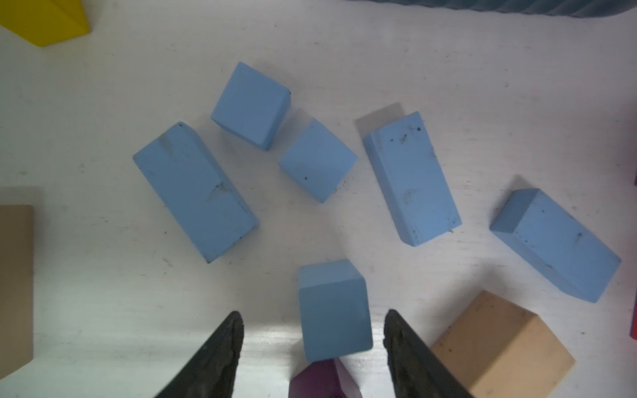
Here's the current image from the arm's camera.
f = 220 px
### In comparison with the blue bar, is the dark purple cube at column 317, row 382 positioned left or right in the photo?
right

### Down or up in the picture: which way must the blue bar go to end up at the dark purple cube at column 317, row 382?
down

